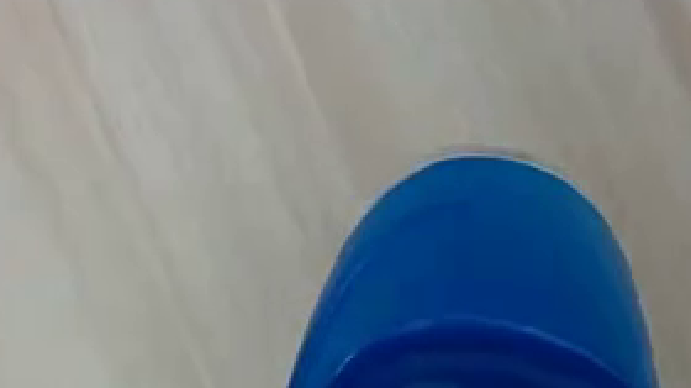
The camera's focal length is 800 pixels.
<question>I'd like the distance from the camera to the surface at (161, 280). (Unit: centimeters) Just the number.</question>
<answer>18</answer>
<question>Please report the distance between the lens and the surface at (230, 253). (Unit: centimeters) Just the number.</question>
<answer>18</answer>
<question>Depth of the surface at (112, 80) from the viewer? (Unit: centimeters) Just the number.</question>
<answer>18</answer>
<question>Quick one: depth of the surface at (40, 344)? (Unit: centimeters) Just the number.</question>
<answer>19</answer>
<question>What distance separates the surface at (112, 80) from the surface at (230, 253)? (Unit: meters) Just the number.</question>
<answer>0.05</answer>
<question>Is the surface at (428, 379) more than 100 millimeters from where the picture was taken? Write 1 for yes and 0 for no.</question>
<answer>0</answer>
